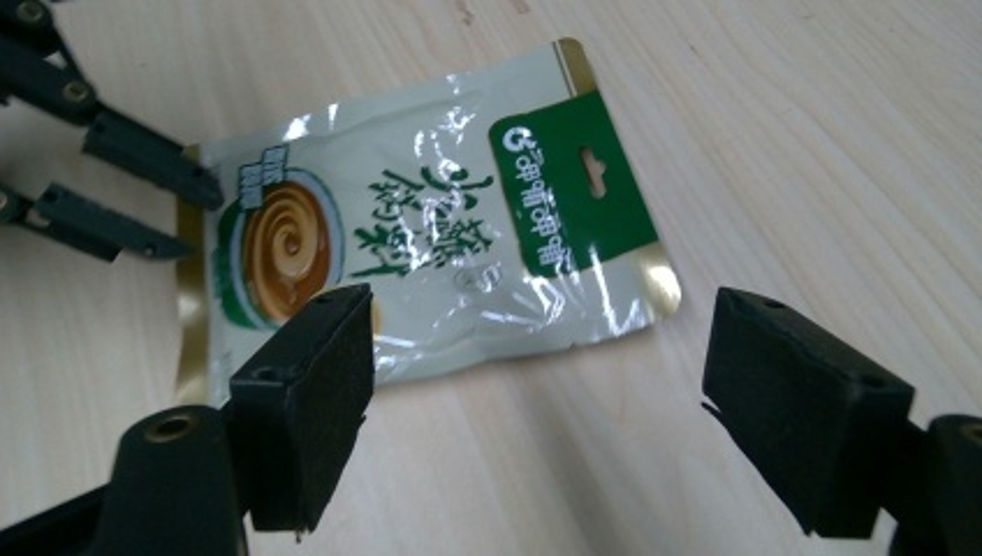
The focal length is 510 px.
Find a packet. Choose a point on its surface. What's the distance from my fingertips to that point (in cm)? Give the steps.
Where the fingertips would meet: at (530, 307), depth ~ 11.2 cm
Packet: at (445, 191), depth ~ 20.2 cm
Ahead = object depth - fingertip depth = 20.2 - 11.2 = 9.0 cm
Right of the fingertips ~ -2.7 cm
Down from the fingertips ~ -4.1 cm
Distance = sqrt(ahead**2 + right**2 + down**2) = sqrt(9.0**2 + (-2.7)**2 + (-4.1)**2) = 10.3 cm
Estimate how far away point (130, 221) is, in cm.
15.4
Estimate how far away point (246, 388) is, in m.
0.06
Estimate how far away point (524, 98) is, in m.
0.21
